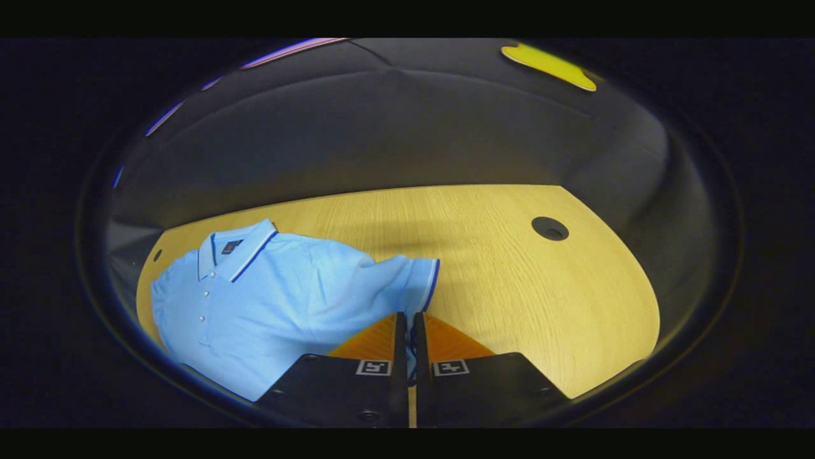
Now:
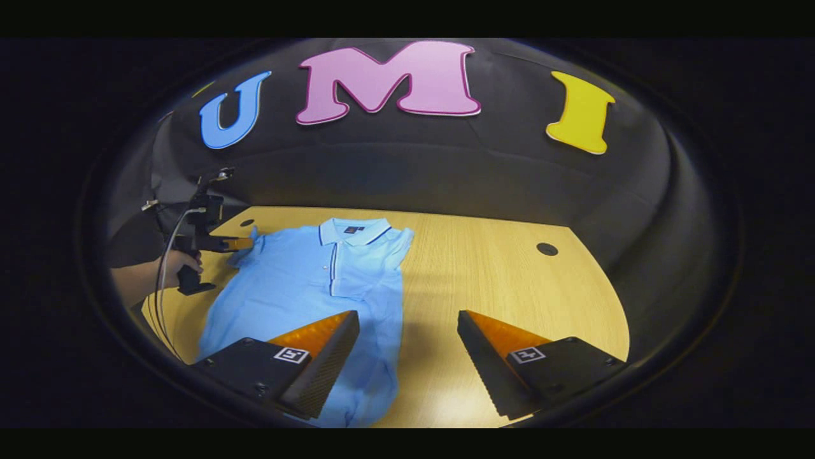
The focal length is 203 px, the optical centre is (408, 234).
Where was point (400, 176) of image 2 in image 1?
[276, 145]
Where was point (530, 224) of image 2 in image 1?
[506, 186]
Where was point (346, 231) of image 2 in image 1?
[224, 250]
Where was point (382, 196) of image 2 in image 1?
[268, 182]
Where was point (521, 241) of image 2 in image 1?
[501, 217]
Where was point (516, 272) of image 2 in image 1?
[507, 285]
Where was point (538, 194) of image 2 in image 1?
[516, 138]
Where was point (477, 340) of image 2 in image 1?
on the gripper
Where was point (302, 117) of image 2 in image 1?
out of view
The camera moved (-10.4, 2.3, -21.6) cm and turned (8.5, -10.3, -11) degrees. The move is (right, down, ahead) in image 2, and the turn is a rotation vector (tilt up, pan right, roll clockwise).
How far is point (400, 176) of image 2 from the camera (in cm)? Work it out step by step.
In image 1: (276, 145)
Lens distortion: too large to triangulate
Depth by eye ≈ 50.3 cm
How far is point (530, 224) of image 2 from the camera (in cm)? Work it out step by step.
In image 1: (506, 186)
Lens distortion: too large to triangulate
Depth by eye ≈ 55.5 cm
